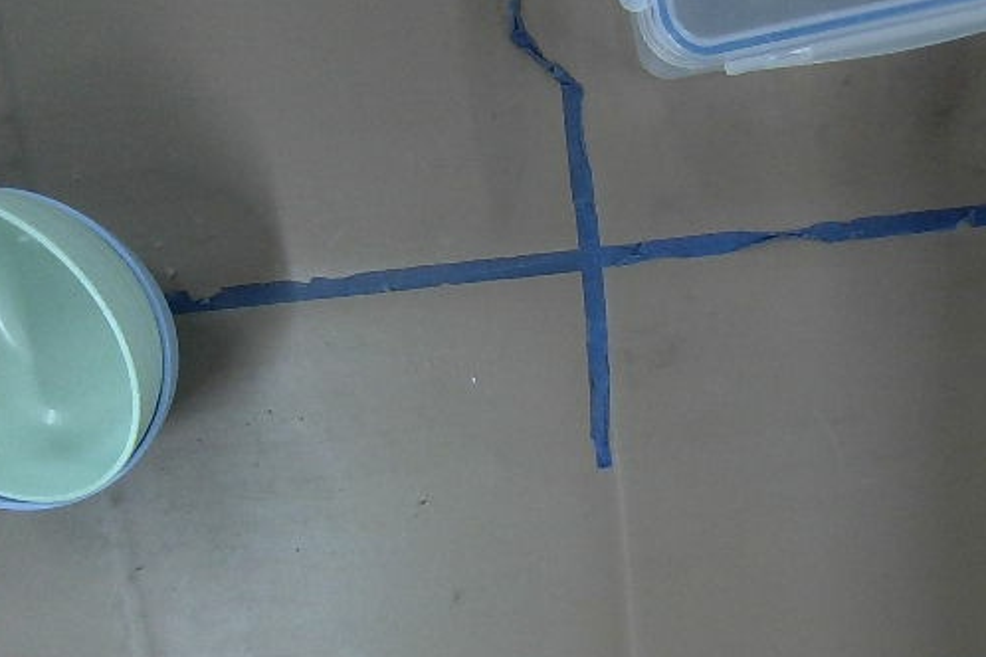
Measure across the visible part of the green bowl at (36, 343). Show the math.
True span ≈ 13.2 cm
Opposite edges: (36, 198), (36, 499)
Apparent span = 499 - 198 = 301 px
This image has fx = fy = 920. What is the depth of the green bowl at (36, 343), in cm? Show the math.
Distance from the camera = focal length × true span / apparent span = 920 × 13.2 / 301 = 40.3 cm
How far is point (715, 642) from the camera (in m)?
0.475
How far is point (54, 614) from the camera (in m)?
0.465
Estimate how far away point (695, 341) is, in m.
0.441
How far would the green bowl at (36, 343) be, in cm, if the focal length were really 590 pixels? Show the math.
Distance from the camera = focal length × true span / apparent span = 590 × 13.2 / 301 = 25.9 cm
